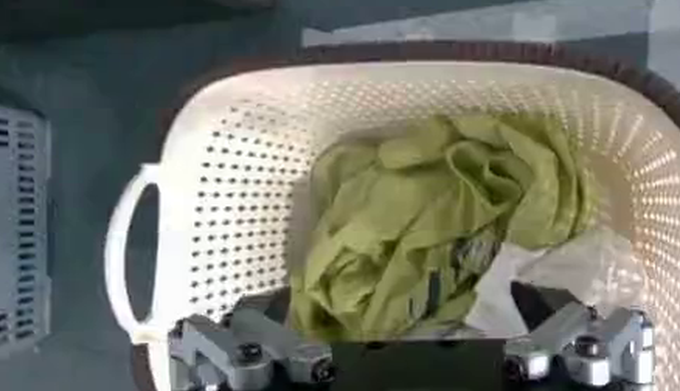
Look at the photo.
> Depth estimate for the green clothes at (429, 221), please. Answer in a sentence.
The depth of the green clothes at (429, 221) is 35.4 centimetres.
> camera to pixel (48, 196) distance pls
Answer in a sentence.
From where the picture was taken, pixel (48, 196) is about 65.3 centimetres away.
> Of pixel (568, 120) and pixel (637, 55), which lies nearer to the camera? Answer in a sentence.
Between pixel (637, 55) and pixel (568, 120), the nearer to the camera turns out to be pixel (568, 120).
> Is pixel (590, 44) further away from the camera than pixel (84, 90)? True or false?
False
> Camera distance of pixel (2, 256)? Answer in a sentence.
From the lens, pixel (2, 256) is about 59.4 centimetres away.
